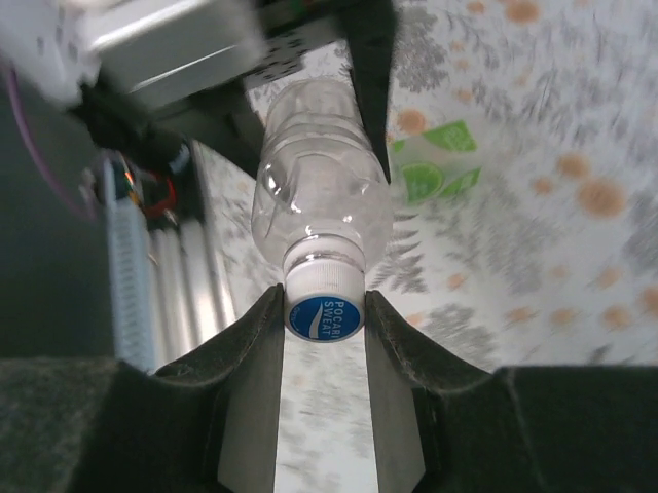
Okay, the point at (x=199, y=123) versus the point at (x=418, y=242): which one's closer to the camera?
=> the point at (x=199, y=123)
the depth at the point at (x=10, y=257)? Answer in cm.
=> 49.7 centimetres
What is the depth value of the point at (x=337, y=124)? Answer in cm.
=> 20.0 centimetres
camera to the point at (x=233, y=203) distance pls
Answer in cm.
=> 46.4 centimetres
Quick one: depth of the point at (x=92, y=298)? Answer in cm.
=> 45.3 centimetres
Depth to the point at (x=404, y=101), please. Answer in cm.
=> 47.2 centimetres
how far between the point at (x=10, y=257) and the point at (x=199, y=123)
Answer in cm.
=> 47.3 centimetres
